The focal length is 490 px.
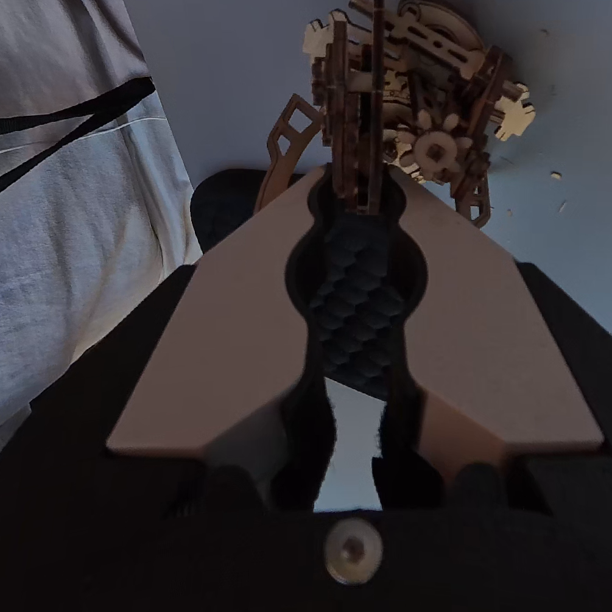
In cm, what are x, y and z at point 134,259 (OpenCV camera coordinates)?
(-13.1, -4.1, 39.8)

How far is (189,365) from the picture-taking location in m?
0.081

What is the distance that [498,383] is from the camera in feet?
0.239

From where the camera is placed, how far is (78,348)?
0.396m

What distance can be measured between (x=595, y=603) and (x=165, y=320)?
6.9cm

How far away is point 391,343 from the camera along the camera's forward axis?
24.5 cm

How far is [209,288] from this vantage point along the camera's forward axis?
93 mm

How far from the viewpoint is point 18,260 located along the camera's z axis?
1.092ft

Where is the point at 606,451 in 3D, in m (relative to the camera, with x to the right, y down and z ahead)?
(0.039, 0.018, 0.064)

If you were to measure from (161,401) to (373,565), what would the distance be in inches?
1.43

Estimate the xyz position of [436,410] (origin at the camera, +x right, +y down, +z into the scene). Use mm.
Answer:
(19, 14, 71)

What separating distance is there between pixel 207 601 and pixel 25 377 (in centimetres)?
35.4

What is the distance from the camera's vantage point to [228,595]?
55mm

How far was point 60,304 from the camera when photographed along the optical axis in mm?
358

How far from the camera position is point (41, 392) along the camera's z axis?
0.389 meters
